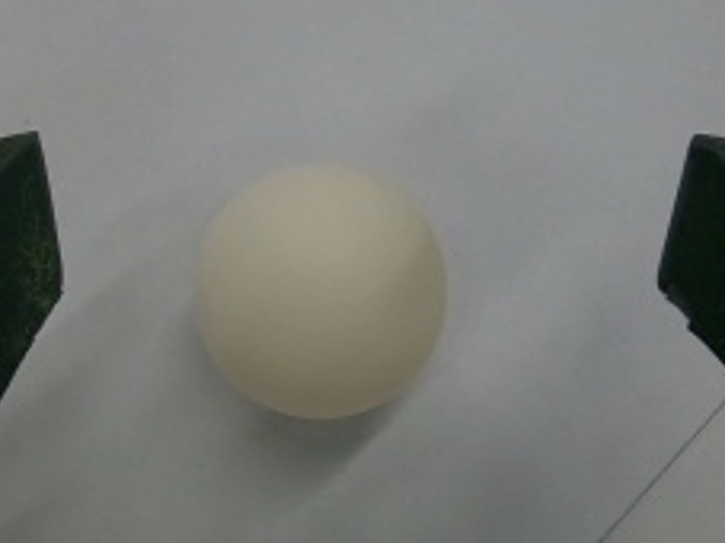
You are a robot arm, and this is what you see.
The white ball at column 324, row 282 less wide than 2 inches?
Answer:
Yes
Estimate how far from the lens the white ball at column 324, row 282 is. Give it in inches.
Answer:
4 inches
